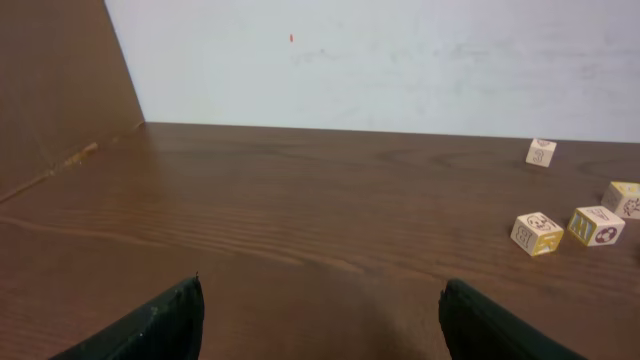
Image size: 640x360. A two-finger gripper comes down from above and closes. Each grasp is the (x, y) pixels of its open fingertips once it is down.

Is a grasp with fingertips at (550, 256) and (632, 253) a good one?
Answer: No

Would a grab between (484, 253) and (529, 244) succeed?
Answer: No

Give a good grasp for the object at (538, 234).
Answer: [[509, 222], [561, 261]]

